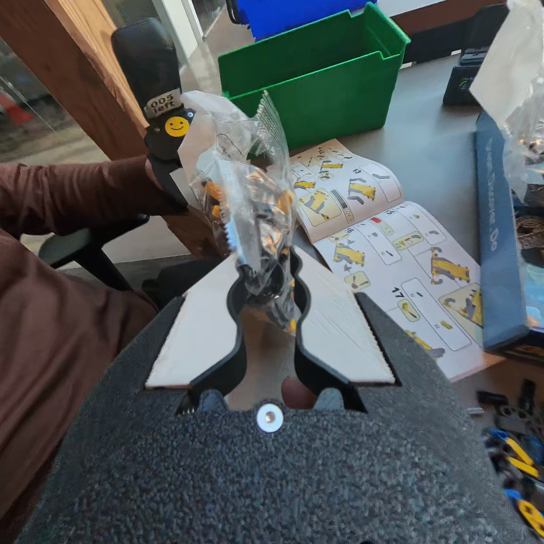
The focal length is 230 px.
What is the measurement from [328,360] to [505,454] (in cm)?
18.4

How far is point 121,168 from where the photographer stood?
1.087 ft

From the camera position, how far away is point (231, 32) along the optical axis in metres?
3.508

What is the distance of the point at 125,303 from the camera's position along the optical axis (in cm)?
33.8

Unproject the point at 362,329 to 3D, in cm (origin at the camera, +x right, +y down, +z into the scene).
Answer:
(3.2, 2.0, 7.9)

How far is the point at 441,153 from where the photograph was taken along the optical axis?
31.0cm

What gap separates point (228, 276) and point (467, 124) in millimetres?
427

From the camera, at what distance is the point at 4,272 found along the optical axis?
24.3 centimetres

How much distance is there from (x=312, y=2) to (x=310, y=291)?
678 mm

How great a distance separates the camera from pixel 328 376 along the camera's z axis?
6.6cm

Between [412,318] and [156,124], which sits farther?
[156,124]

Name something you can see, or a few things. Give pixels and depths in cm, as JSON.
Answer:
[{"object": "black chair", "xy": [88, 250], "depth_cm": 44.5}, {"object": "blue box", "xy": [497, 236], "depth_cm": 19.8}, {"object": "grey table", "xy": [427, 123], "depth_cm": 34.7}, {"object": "bag", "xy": [252, 205], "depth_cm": 12.3}, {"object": "open instruction booklet", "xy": [391, 259], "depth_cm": 24.0}, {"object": "wooden post", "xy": [79, 68], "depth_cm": 53.5}]

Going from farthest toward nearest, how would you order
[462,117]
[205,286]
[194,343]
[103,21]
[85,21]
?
[103,21]
[85,21]
[462,117]
[205,286]
[194,343]

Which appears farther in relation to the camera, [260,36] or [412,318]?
[260,36]

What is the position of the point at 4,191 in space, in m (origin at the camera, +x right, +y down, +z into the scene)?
(-0.376, -0.113, 0.320)

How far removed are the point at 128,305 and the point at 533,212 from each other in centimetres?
49.5

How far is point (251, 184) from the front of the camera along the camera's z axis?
126mm

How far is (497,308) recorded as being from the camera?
0.177 m
